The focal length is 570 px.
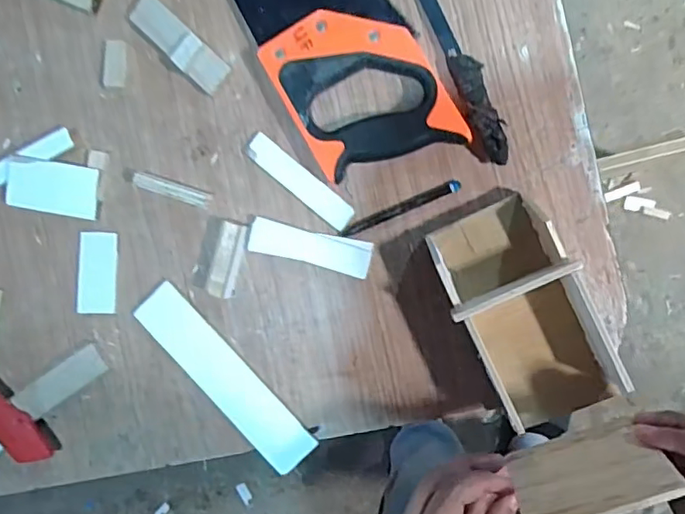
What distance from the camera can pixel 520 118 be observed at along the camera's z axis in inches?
17.61

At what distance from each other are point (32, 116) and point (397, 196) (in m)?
0.329

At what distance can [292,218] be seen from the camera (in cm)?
47.3

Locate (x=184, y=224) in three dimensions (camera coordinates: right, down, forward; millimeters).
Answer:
(-133, -27, 485)

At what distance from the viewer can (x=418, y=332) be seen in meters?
0.464

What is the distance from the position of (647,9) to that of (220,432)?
3.838 feet

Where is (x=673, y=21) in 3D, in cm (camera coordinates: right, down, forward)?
(66.9, -47.6, 114.5)

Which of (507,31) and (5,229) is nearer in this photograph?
(507,31)

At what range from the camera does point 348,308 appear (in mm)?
469

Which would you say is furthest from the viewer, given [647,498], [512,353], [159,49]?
[159,49]

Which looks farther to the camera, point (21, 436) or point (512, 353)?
point (21, 436)

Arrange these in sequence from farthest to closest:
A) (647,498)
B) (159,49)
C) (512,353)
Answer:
(159,49), (512,353), (647,498)

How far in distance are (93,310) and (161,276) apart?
69mm

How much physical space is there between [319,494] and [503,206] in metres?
1.003

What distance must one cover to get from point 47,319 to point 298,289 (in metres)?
0.230

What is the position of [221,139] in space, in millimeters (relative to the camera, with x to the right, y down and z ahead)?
(-102, -99, 484)

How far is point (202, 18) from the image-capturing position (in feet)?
1.578

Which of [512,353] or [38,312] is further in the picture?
[38,312]

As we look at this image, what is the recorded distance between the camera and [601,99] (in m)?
1.158

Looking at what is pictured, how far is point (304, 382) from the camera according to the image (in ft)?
1.577

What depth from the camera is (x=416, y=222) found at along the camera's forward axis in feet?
1.514

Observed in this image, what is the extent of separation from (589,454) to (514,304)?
0.115 m

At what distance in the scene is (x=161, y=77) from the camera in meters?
0.486
